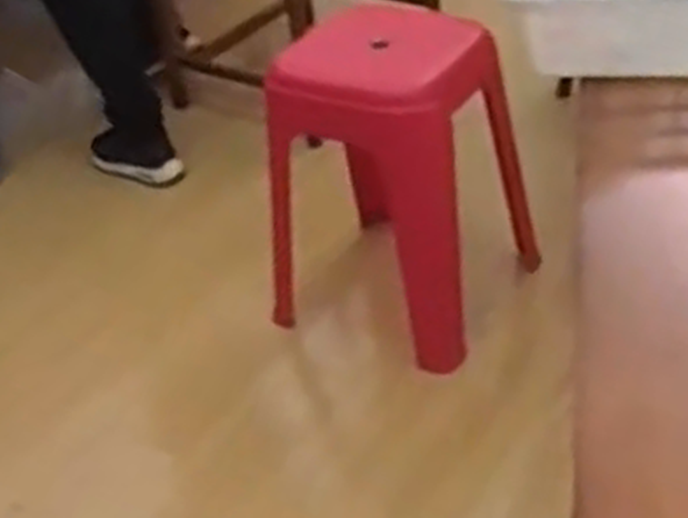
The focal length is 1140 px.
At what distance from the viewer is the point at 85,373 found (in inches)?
84.28

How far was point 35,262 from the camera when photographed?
249.6 centimetres

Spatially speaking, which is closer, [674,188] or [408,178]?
[674,188]

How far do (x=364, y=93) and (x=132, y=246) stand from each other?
94.7 cm

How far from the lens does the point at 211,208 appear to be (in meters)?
2.697

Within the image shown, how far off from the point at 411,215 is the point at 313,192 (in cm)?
41.9

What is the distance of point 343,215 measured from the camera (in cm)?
225.9

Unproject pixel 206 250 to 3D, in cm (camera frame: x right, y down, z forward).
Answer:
(-30.9, -2.0, 258.5)

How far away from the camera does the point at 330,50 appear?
6.001 ft

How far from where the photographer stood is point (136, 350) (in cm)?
222.4

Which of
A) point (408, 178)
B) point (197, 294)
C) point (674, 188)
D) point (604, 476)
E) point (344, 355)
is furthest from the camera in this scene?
point (197, 294)

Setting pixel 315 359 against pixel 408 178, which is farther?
pixel 315 359

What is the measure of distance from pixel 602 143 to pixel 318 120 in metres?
0.460

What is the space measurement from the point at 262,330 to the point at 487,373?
1.707ft

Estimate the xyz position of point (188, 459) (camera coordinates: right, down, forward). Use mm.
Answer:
(-251, 324, 1857)

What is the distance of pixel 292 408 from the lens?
6.455ft

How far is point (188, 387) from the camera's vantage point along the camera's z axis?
2.070m

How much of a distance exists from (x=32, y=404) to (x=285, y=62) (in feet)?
2.479

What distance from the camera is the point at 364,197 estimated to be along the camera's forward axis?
227.2cm

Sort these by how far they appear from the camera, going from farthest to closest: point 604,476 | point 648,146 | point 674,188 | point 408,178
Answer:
1. point 408,178
2. point 648,146
3. point 674,188
4. point 604,476

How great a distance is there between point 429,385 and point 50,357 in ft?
2.448

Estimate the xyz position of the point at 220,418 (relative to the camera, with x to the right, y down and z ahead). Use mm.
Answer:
(-212, 275, 1972)
